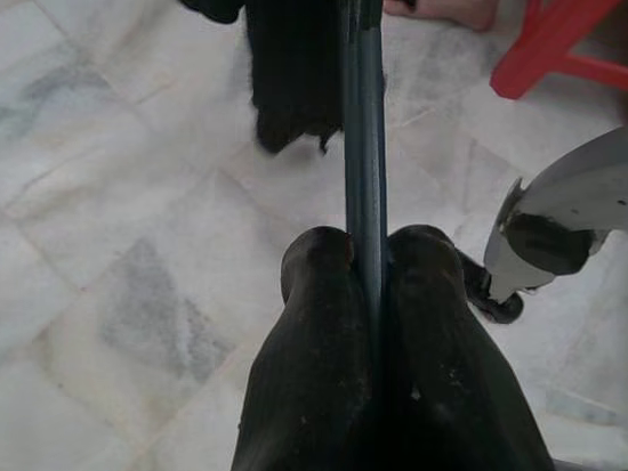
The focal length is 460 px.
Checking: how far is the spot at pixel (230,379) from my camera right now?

Approximately 735 mm.

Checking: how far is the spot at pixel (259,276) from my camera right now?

Approximately 778 mm.

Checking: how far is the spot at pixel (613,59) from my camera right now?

Approximately 943 mm.

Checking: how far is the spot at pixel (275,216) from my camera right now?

Approximately 806 mm.

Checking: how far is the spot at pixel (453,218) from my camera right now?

Approximately 824 mm.

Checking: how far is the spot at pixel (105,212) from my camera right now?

Approximately 779 mm.

